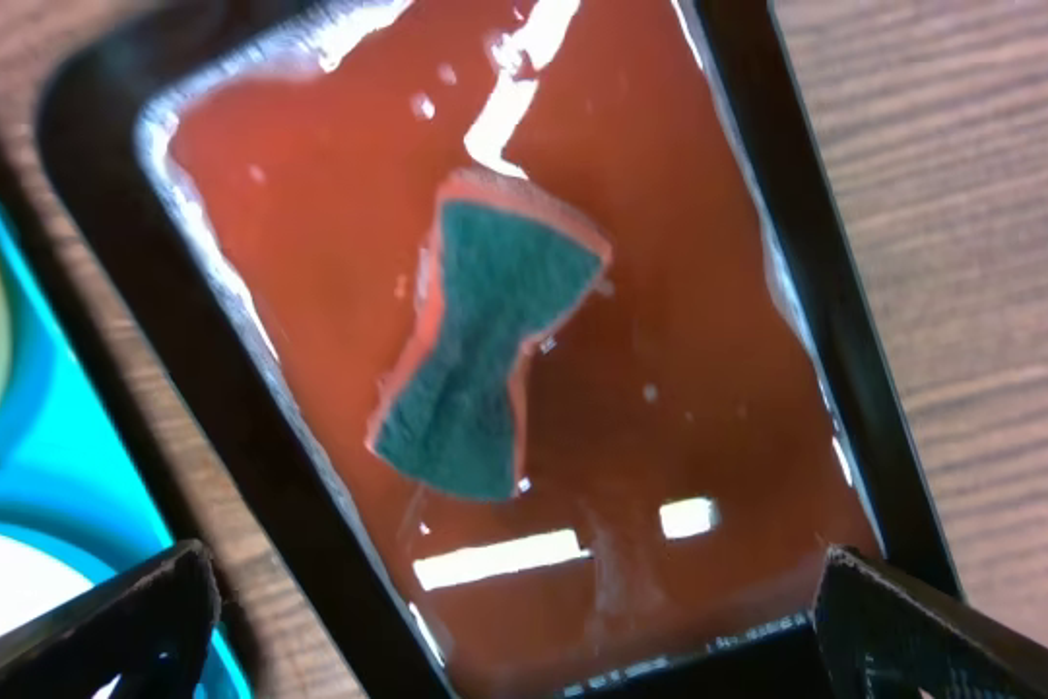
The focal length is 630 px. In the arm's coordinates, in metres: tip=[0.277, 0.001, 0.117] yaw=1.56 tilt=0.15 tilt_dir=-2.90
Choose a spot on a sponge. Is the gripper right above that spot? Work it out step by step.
Sponge: at (474, 350)
Where the gripper would land: (527, 363)
Offset right in the picture ≈ -0.015 m
Offset up in the picture ≈ 0.007 m
Picture right, in the arm's axes = (cos(yaw), sin(yaw)) = (cos(1.56), sin(1.56)) = (0.011, 1.000)
Picture up, in the arm's axes = (-sin(yaw), cos(yaw)) = (-1.000, 0.011)
Move = offset right · picture right + offset up · picture up = -0.015 · (0.011, 1.000) + 0.007 · (-1.000, 0.011) = (-0.007, -0.015) m
Goal = tip + move = (0.277, 0.001) + (-0.007, -0.015) = (0.270, -0.014) m
Length of the move = √((-0.007)² + (-0.015)²) = 0.017 m
Lined up (within 0.02 m)? 0.017 < 0.02, so yes
